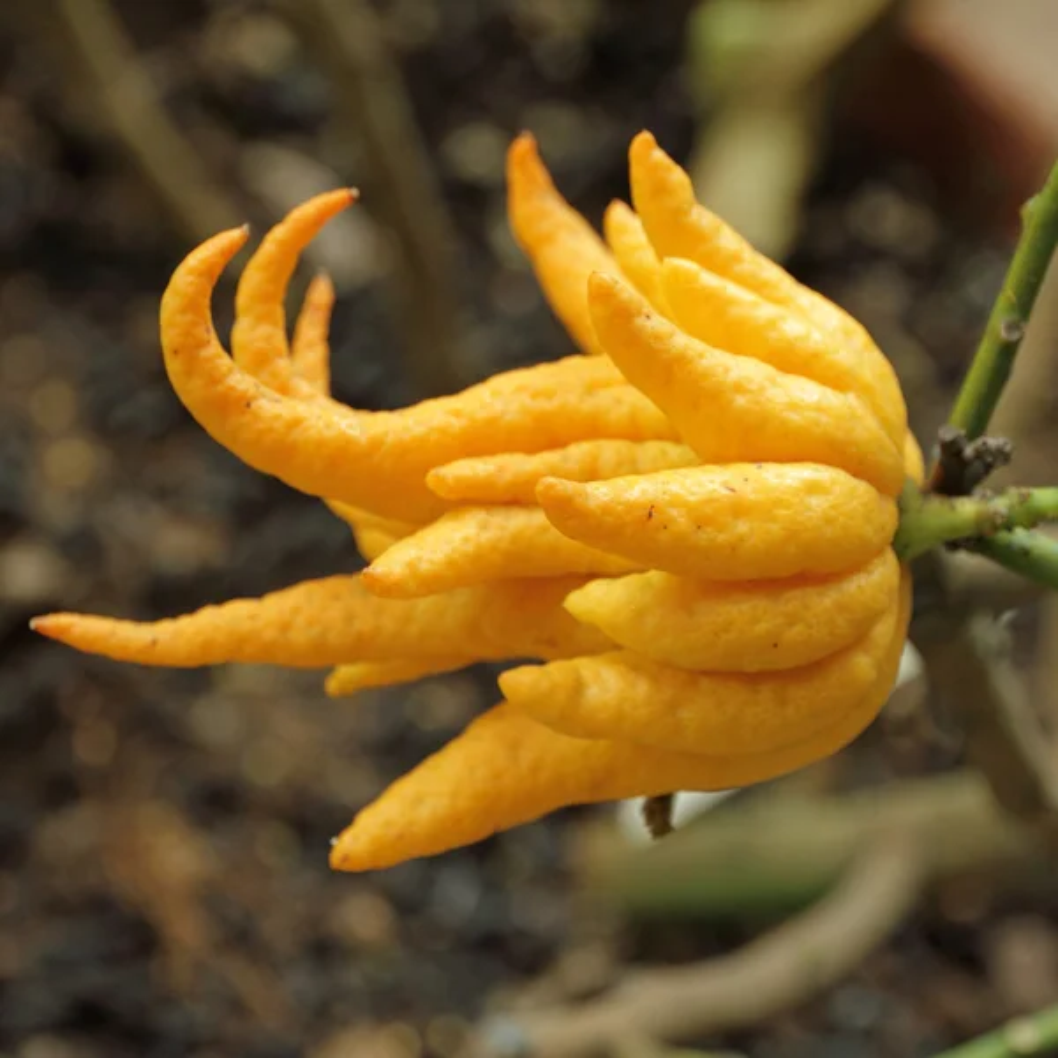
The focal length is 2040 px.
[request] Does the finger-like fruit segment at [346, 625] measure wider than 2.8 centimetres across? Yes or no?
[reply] No
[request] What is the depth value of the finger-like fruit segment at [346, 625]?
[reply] 35.4 centimetres
